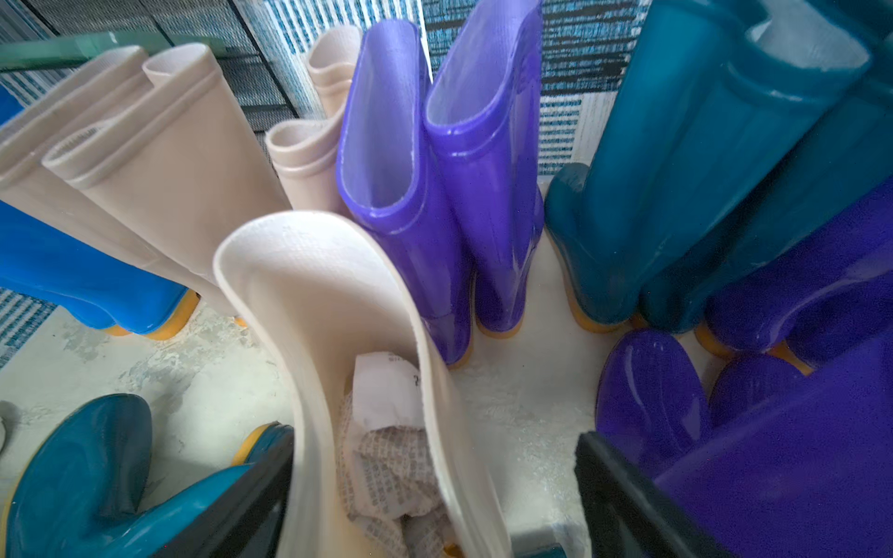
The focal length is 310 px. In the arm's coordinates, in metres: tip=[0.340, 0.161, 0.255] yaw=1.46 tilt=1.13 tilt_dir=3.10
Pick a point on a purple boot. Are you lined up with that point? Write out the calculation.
Purple boot: pixel (482, 113)
Going straight down, the gripper lands at: (483, 512)
Gap right in the picture ≈ 0.023 m
Gap up in the picture ≈ 0.128 m
Picture right, in the arm's axes = (cos(yaw), sin(yaw)) = (cos(1.46), sin(1.46)) = (0.111, 0.994)
Picture up, in the arm's axes = (-sin(yaw), cos(yaw)) = (-0.994, 0.111)
Move = gap right × picture right + gap up × picture up = 0.023 × (0.111, 0.994) + 0.128 × (-0.994, 0.111) = (-0.125, 0.037) m
Target = tip + move = (0.340, 0.161) + (-0.125, 0.037) = (0.215, 0.198) m
Length of the move = √((-0.125)² + 0.037²) = 0.130 m
Lined up (within 0.02 m)? 0.130 ≥ 0.02, so no
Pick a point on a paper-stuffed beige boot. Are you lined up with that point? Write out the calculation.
Paper-stuffed beige boot: pixel (172, 165)
Going straight down, the gripper lands at: (483, 512)
Gap right in the picture ≈ -0.208 m
Gap up in the picture ≈ 0.188 m
Picture right, in the arm's axes = (cos(yaw), sin(yaw)) = (cos(1.46), sin(1.46)) = (0.111, 0.994)
Picture up, in the arm's axes = (-sin(yaw), cos(yaw)) = (-0.994, 0.111)
Move = gap right × picture right + gap up × picture up = -0.208 × (0.111, 0.994) + 0.188 × (-0.994, 0.111) = (-0.210, -0.186) m
Target = tip + move = (0.340, 0.161) + (-0.210, -0.186) = (0.130, -0.025) m
Length of the move = √((-0.210)² + (-0.186)²) = 0.281 m
Lined up (within 0.02 m)? 0.281 ≥ 0.02, so no
